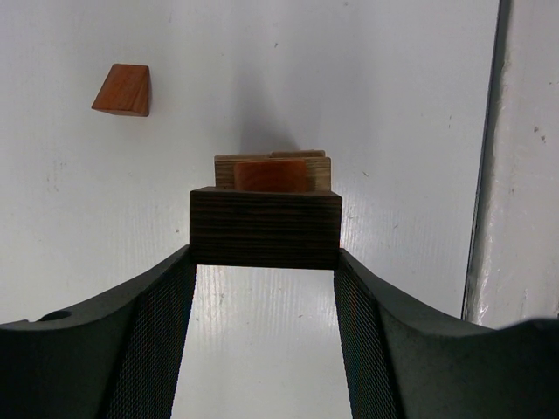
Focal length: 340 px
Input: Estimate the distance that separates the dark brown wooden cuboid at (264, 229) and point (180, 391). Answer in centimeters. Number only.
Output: 28.1
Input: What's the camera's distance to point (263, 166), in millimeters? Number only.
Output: 157
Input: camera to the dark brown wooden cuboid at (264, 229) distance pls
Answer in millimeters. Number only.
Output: 135
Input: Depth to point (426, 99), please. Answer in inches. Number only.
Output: 12.0
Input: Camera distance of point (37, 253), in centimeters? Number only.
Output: 30.7
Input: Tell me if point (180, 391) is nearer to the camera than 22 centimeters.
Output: No
